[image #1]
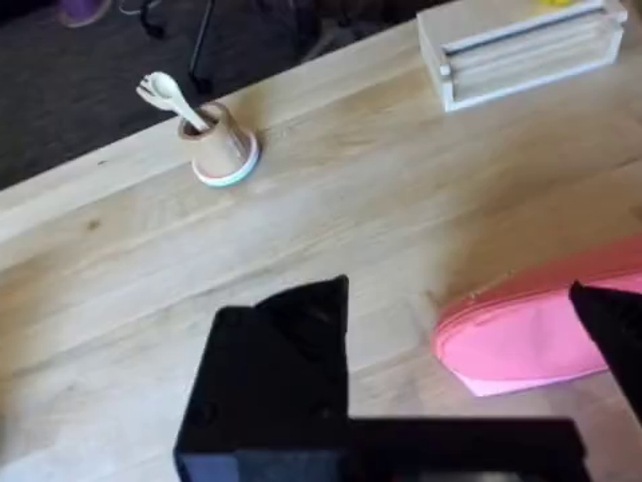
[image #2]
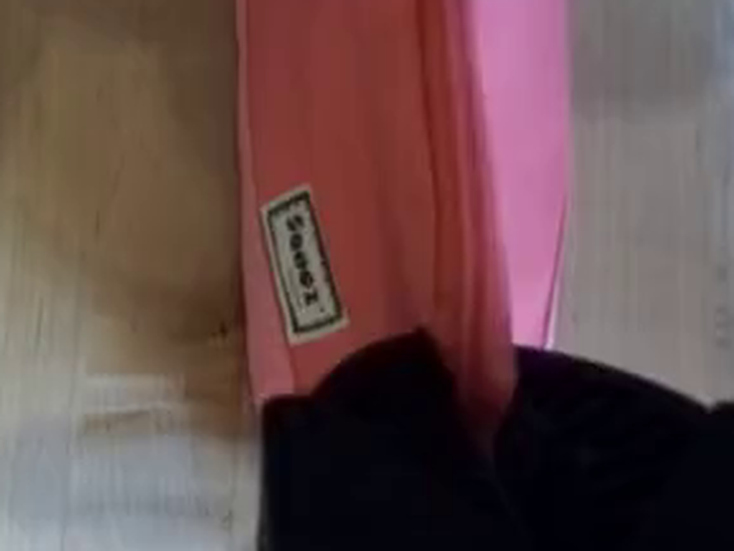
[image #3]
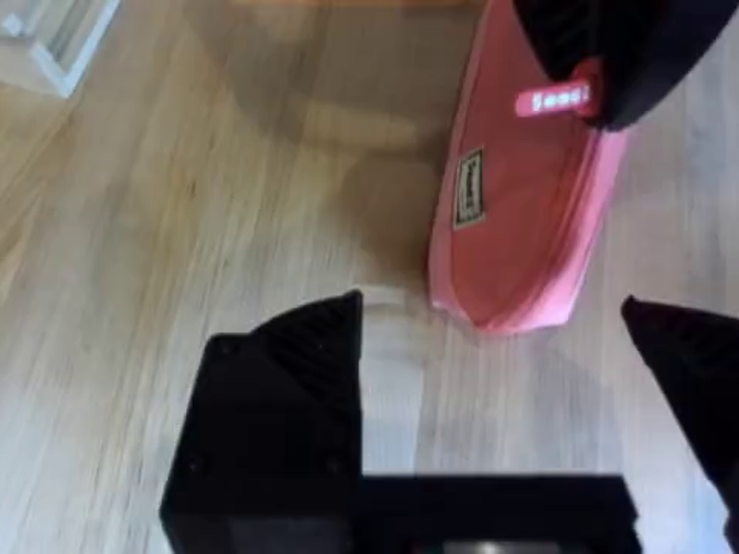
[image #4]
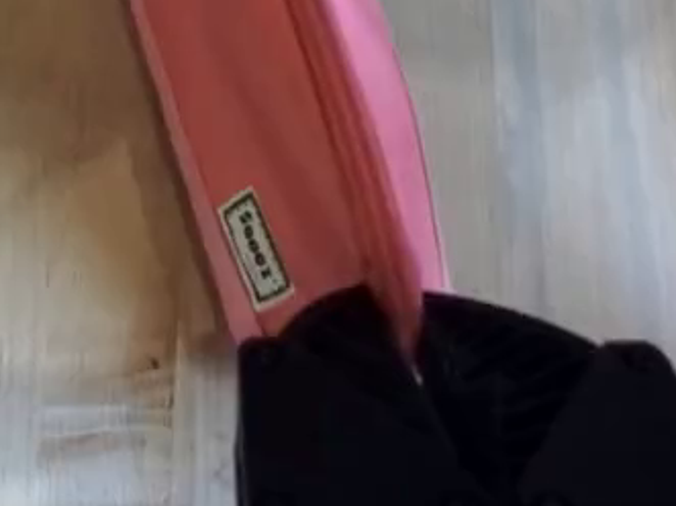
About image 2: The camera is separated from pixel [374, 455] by 13 centimetres.
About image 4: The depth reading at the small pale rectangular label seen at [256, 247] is 22 centimetres.
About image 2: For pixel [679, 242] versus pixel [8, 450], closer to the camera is pixel [8, 450].
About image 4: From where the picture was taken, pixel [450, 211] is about 32 centimetres away.
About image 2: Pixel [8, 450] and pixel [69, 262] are 6 centimetres apart.
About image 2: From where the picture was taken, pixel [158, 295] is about 27 centimetres away.
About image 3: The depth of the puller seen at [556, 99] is 18 centimetres.
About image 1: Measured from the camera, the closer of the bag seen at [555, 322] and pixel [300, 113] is the bag seen at [555, 322].
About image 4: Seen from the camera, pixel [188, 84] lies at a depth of 23 centimetres.
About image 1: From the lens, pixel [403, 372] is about 40 centimetres away.
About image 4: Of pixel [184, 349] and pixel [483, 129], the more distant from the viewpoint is pixel [483, 129].
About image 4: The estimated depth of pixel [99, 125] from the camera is 27 centimetres.
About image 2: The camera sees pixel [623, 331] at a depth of 29 centimetres.
